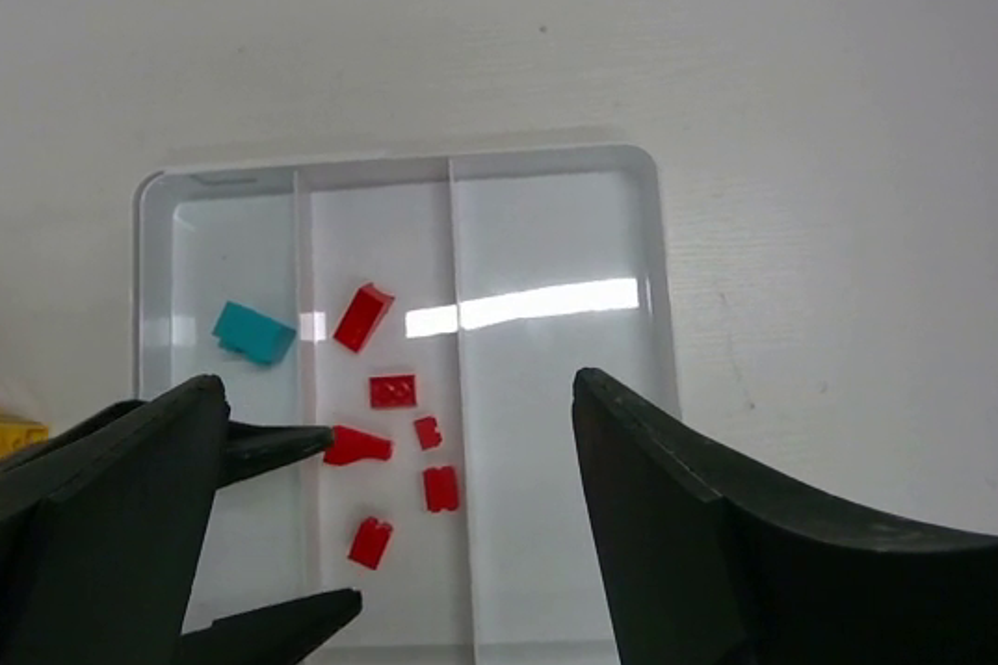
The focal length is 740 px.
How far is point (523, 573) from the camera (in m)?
0.37
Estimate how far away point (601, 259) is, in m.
0.39
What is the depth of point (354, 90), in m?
0.42
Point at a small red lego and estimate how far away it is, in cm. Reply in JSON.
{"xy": [372, 537], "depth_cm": 36.5}
